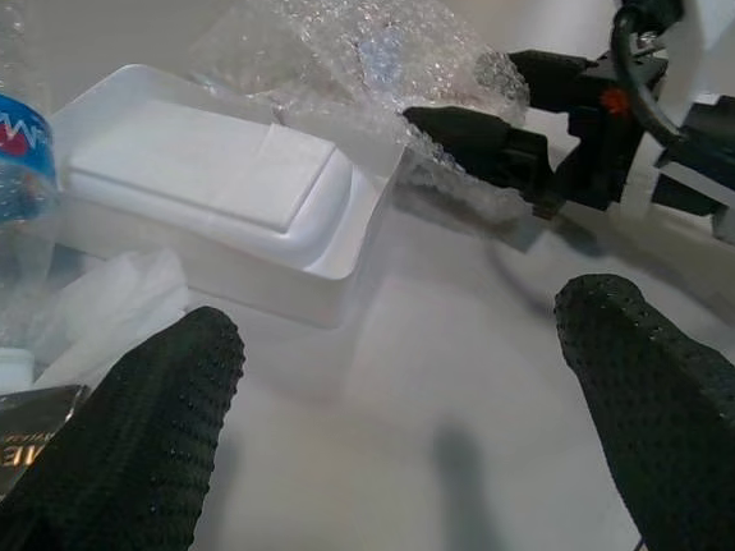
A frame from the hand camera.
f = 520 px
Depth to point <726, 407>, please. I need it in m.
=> Maybe 0.062 m.
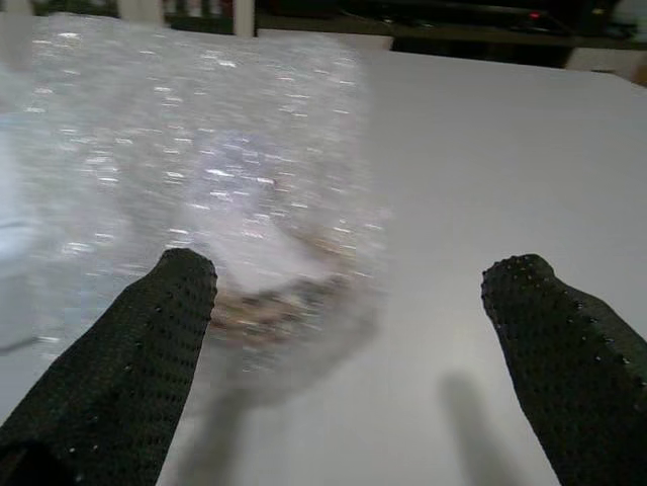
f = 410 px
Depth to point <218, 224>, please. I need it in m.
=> Maybe 0.145 m.
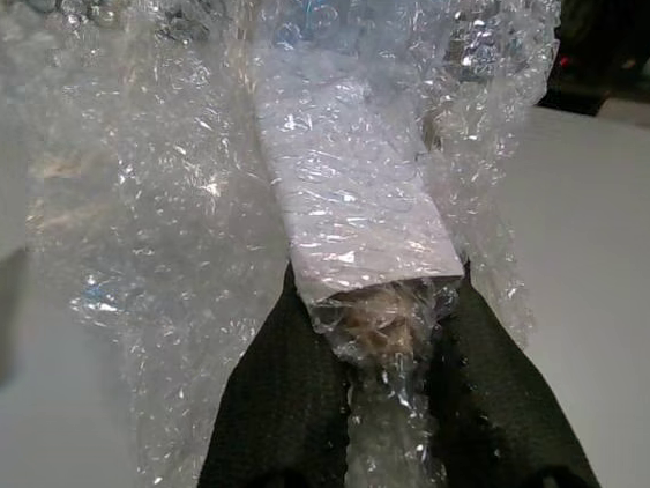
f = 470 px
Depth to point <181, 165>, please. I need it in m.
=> Maybe 0.125 m.
